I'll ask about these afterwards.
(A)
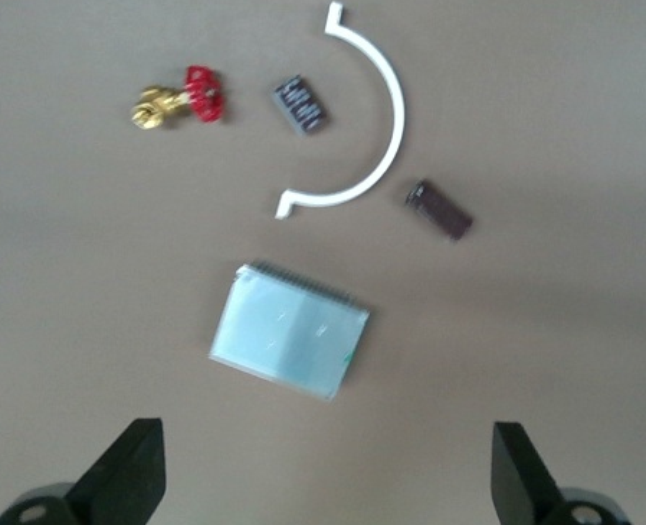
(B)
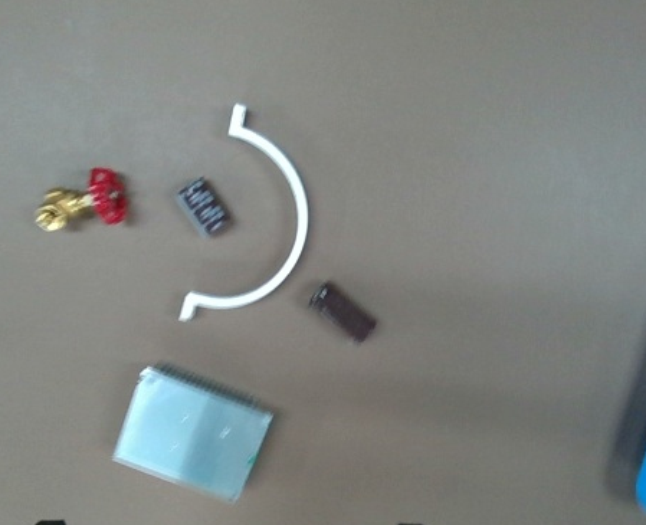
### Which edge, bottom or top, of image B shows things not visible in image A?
top

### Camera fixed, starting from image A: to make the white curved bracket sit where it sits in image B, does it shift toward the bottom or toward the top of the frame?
toward the bottom

